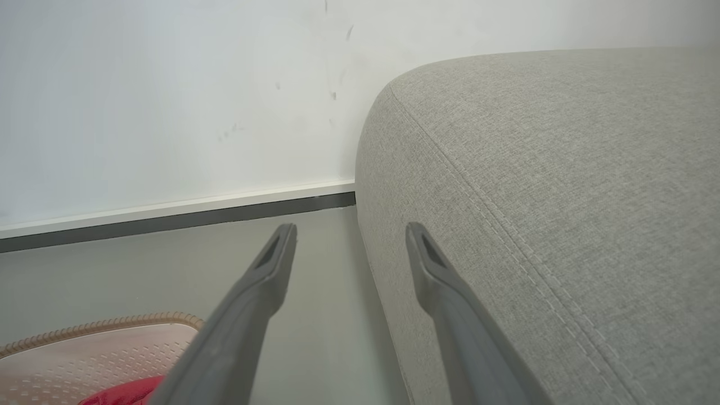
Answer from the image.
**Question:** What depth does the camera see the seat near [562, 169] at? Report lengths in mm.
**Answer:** 151 mm.

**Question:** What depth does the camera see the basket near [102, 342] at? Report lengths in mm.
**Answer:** 317 mm.

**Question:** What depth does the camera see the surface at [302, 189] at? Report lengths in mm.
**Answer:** 657 mm.

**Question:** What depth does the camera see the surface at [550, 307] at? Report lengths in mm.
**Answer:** 117 mm.

